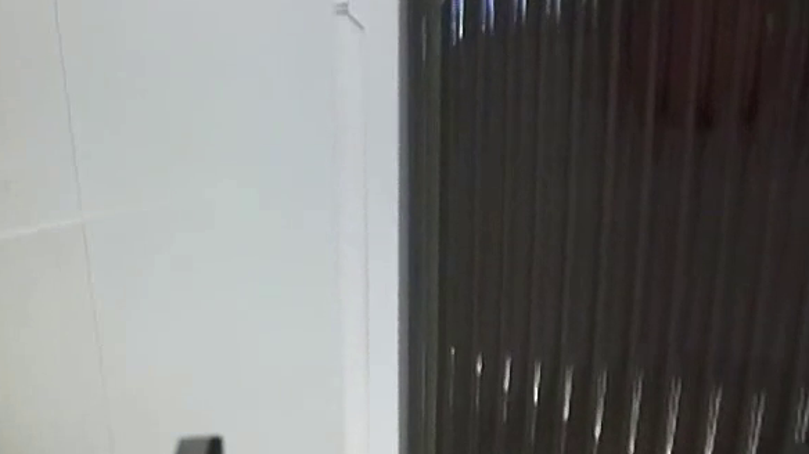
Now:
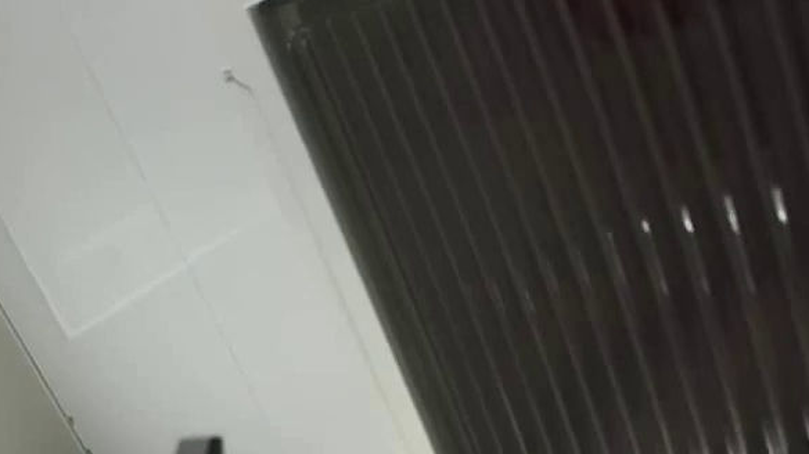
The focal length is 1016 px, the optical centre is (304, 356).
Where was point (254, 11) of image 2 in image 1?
out of view
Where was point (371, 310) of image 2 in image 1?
[394, 278]
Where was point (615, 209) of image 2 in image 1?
[708, 240]
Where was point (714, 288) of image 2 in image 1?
[777, 334]
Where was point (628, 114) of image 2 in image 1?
[764, 155]
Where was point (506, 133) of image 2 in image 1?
[625, 143]
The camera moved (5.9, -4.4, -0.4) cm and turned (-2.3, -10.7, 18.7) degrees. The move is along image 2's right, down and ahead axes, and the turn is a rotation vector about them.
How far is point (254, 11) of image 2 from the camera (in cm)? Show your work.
Match in image 1: out of view, so can't triangulate
Depth by eye ≈ 30.5 cm
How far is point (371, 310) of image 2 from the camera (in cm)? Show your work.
Match in image 1: (394, 278)
Lens distortion: small
With the camera's turn undone = (394, 278) rotated by (2.3, 10.7, -18.7) degrees = (550, 177)
Parallax in x = 550 - 371 = 179 px
Pixels from centre = 550 - 304 = 246 px
Depth = (focal length · move right - pixels from centre · move ahead) / parallax = (1016 · 5.9 - 246 · (-0.4)) / 179 = (5994.4 - (-98.4)) / 179 = 6092.8 / 179 = 34.0 cm
